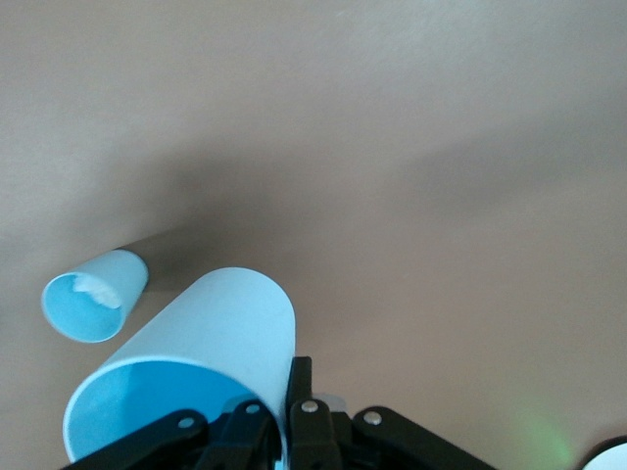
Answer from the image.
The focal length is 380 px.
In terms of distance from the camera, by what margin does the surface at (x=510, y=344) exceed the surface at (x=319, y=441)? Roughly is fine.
Around 375 mm.

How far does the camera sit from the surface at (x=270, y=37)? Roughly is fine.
Around 349 mm.

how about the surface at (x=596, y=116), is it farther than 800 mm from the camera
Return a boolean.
False

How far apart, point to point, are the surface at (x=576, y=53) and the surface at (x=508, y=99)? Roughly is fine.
Around 69 mm.

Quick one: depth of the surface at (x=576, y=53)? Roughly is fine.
Around 351 mm.

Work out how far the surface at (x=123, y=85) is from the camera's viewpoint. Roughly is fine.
Around 364 mm.

